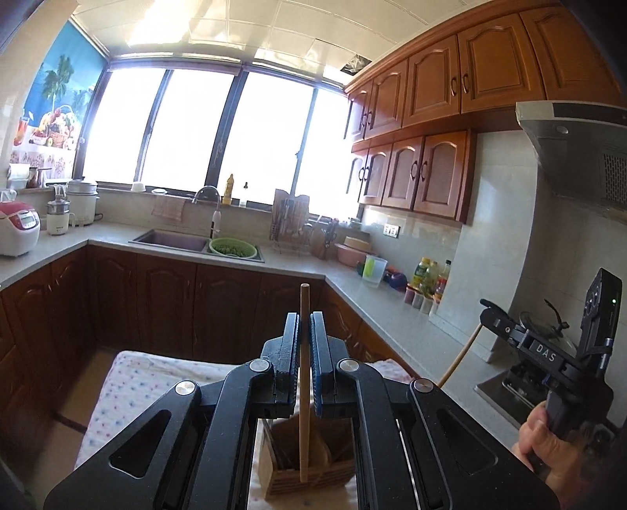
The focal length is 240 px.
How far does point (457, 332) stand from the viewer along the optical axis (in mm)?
794

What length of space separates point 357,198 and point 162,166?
1.55 meters

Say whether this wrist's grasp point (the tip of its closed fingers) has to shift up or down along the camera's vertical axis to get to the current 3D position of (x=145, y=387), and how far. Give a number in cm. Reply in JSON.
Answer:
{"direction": "down", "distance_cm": 23.4}

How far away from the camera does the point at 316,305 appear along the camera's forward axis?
1378 mm

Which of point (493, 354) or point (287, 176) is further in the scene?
point (287, 176)

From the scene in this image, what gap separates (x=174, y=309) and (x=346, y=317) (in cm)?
91.1

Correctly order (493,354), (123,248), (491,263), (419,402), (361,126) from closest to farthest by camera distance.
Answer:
1. (419,402)
2. (493,354)
3. (491,263)
4. (123,248)
5. (361,126)

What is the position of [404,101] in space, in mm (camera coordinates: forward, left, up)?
(1024, -556, 844)

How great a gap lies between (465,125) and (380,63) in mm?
871

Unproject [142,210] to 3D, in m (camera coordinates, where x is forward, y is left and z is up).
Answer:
(1.474, 1.166, 0.342)

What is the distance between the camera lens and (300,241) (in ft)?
5.50

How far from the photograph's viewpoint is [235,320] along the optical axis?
4.252 ft

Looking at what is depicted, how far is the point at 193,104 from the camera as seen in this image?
1542 millimetres

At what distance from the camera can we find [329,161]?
6.400 feet

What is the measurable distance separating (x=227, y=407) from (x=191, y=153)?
200.6 centimetres

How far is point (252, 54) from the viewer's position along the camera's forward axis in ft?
4.61

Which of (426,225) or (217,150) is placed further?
(217,150)

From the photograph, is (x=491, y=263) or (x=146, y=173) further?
(x=146, y=173)

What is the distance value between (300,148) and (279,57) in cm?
82.7

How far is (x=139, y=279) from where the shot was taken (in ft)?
3.58

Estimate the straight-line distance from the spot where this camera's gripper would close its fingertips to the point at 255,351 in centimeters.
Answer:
138.4

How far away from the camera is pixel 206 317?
1.25 metres

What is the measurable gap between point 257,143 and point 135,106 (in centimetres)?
116.9

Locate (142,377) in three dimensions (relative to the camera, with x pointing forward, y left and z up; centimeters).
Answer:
(39.4, 34.6, -25.9)

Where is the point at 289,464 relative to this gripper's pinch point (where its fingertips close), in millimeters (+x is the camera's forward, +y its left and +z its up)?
(93, 16, -227)

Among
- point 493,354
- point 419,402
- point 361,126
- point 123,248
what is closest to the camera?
point 419,402

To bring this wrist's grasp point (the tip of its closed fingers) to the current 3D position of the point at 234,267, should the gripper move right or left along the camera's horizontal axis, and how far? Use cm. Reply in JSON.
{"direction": "left", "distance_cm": 35.0}
